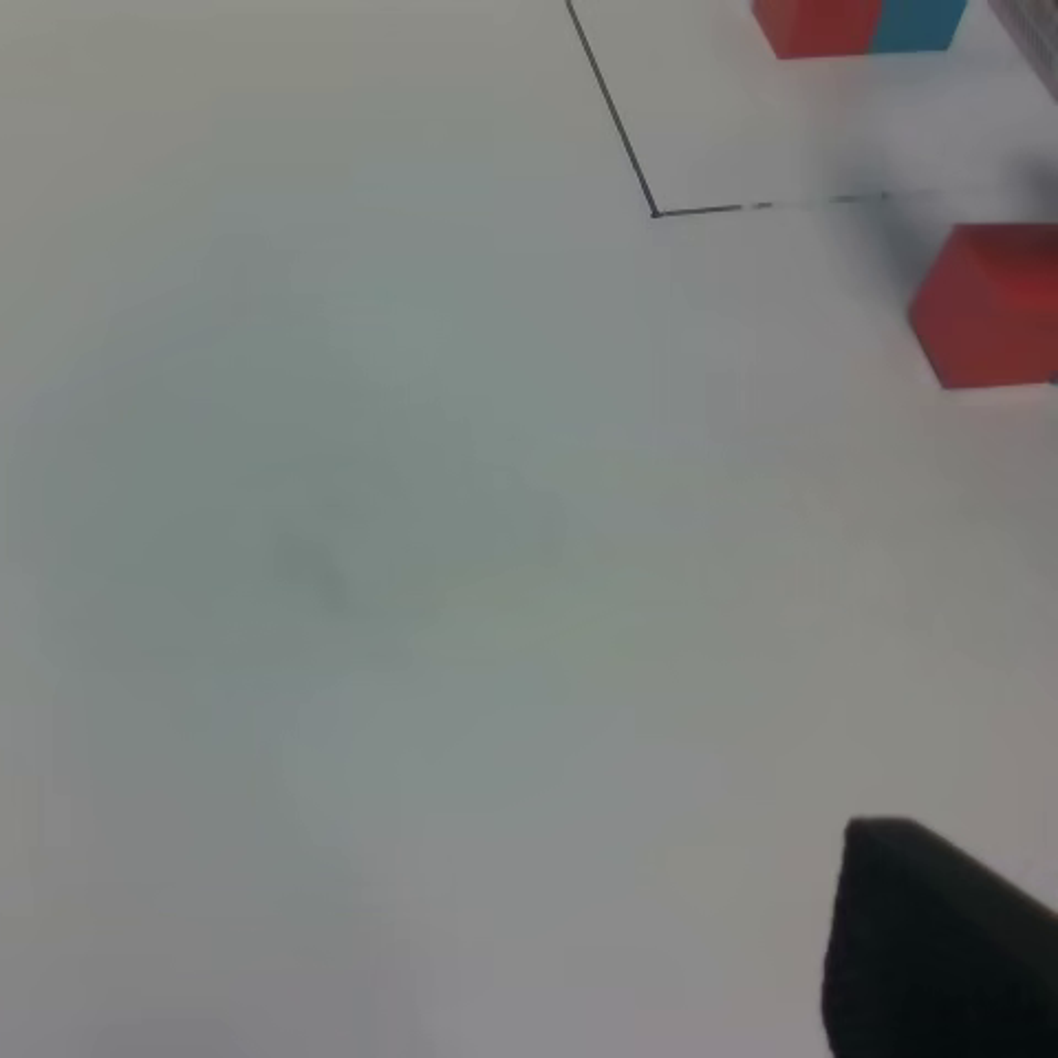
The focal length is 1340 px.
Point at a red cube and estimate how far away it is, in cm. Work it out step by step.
Location: (990, 307)
Endpoints: (983, 225), (983, 386)
Size in the image = 386 - 225 = 161 px
Real size ≈ 5.6 cm
Depth = focal length × real size / size in the image = 1340 × 5.6 / 161 = 46.6 cm
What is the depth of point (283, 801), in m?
0.381
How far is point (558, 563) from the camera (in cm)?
43.1
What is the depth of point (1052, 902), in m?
0.364
